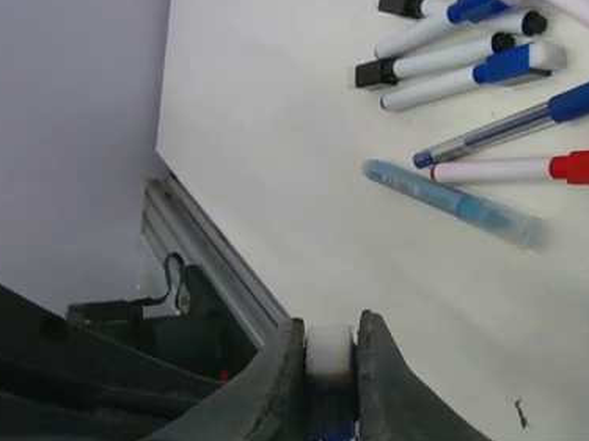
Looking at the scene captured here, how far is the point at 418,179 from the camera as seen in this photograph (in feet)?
0.96

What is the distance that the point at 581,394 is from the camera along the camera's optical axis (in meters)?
0.22

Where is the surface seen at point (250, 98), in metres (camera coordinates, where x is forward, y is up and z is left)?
(0.486, 0.094, 0.033)

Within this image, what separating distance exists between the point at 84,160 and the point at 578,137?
60.7 centimetres

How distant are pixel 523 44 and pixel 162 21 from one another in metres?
0.54

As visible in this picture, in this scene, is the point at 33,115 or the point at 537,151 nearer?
the point at 537,151

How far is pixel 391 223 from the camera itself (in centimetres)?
32.3

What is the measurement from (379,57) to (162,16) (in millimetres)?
437

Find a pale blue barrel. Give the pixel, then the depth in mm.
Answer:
[465, 203], 260 mm

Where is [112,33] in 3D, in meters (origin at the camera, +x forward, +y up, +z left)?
(0.682, 0.196, 0.190)

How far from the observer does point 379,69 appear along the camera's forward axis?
1.029 ft

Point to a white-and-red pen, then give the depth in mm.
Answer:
[541,167], 227 mm

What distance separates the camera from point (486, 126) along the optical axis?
253 millimetres

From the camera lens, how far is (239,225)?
0.51 metres

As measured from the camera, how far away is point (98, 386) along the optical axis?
15.8 cm

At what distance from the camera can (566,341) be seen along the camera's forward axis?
0.730 feet

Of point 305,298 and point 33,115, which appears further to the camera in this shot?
point 33,115

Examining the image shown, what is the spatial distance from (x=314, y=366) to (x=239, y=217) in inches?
15.35

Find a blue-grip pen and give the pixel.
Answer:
(581, 98)
